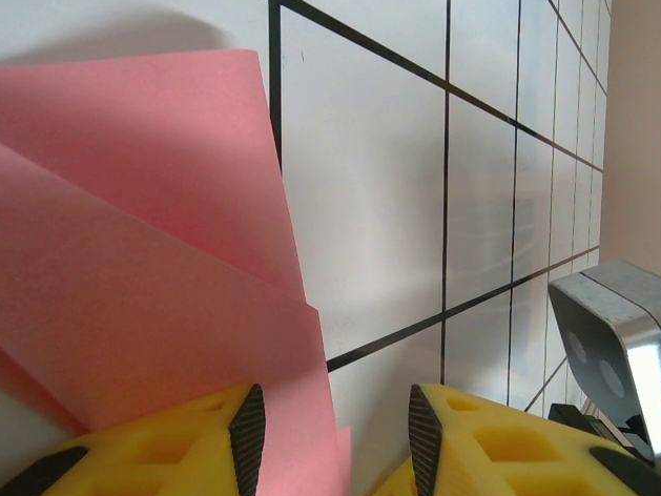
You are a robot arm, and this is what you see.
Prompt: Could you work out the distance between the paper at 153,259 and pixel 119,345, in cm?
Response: 1.6 centimetres

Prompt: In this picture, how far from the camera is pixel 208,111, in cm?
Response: 8.8 centimetres

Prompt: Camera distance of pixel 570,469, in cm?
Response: 5.8 centimetres

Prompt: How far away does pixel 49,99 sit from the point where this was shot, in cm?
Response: 6.6 centimetres

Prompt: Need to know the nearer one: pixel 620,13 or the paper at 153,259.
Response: the paper at 153,259

